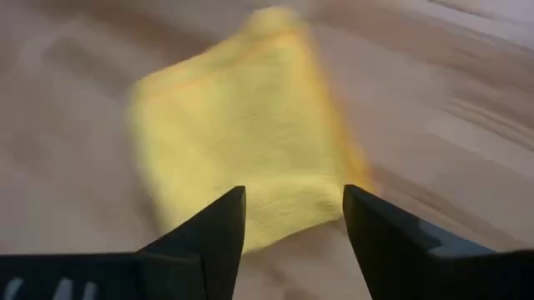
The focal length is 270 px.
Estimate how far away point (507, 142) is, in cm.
16.5
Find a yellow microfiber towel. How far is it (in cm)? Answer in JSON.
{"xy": [236, 124], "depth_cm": 21.3}
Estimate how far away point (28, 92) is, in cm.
28.2
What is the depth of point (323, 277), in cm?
17.7
